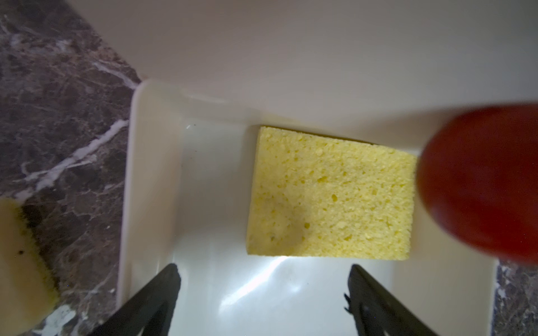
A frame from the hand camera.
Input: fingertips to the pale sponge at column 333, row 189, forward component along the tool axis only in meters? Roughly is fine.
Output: approximately 0.05 m
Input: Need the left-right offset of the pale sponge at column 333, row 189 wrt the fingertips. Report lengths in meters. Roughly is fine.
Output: right by 0.05 m
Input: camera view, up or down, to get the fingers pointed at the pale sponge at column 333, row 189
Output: up
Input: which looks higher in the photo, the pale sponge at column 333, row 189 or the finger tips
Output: the pale sponge at column 333, row 189
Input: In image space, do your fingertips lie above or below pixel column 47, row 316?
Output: above
